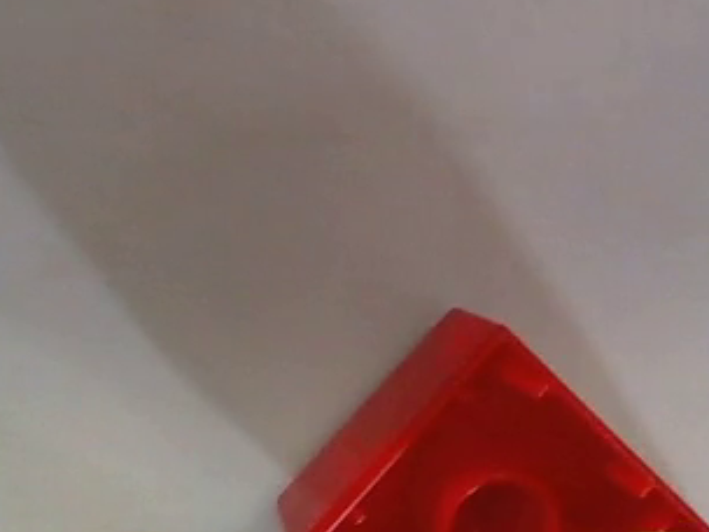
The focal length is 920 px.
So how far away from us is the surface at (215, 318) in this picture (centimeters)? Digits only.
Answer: 11.1
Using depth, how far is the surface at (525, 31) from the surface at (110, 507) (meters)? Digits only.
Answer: 0.077
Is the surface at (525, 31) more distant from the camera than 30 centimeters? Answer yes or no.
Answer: no
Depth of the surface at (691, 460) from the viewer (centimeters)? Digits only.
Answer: 12.2
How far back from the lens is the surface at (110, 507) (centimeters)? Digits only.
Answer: 11.0
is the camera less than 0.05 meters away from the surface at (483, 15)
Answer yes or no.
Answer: no
